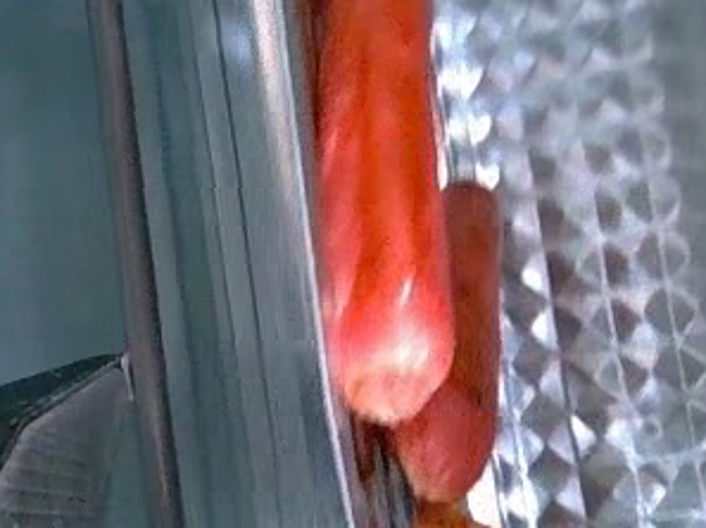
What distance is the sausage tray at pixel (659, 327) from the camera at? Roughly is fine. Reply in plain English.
It's about 287 millimeters away.

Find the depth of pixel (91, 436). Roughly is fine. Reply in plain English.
I'd say 87 millimeters.

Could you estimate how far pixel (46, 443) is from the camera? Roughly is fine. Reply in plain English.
I'd say 76 millimeters.

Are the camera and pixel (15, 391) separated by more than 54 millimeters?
yes

